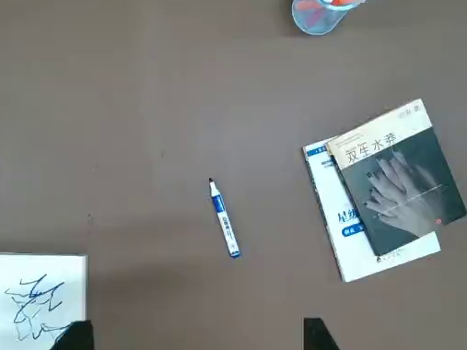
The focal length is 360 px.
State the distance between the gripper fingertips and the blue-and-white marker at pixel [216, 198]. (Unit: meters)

Approximately 0.429 m

